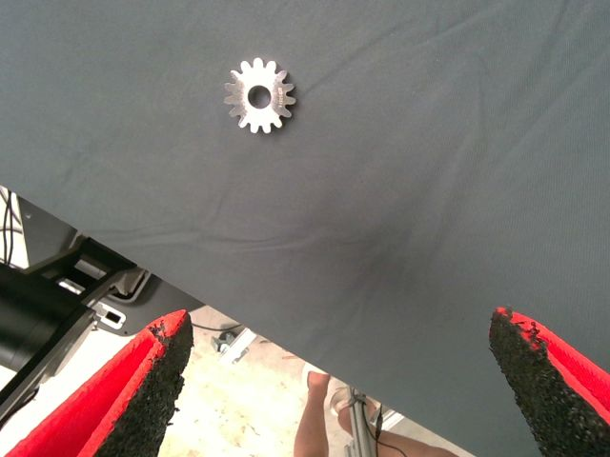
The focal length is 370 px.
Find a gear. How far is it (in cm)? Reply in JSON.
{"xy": [254, 76], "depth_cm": 26.7}
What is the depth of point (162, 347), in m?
0.08
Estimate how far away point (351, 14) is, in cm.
25.6
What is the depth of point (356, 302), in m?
0.35
